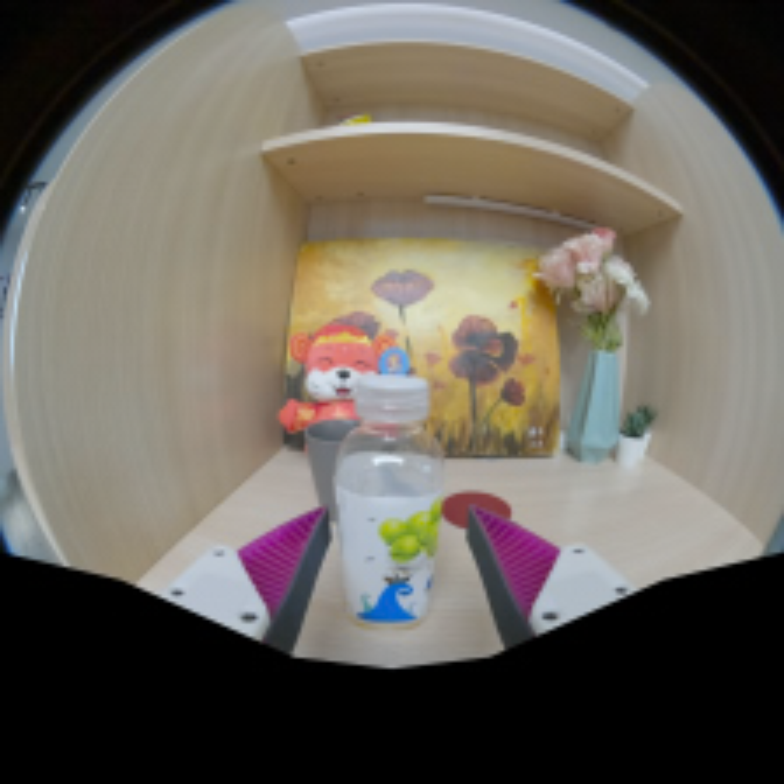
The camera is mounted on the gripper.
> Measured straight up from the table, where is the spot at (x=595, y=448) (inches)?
1.4
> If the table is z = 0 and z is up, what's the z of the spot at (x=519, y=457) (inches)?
0.0
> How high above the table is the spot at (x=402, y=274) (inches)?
12.7
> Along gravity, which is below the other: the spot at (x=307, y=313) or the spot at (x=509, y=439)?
spot at (x=509, y=439)
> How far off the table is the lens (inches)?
8.1
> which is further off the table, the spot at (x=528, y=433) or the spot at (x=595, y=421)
spot at (x=595, y=421)
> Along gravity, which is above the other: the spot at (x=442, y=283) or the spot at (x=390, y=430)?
spot at (x=442, y=283)
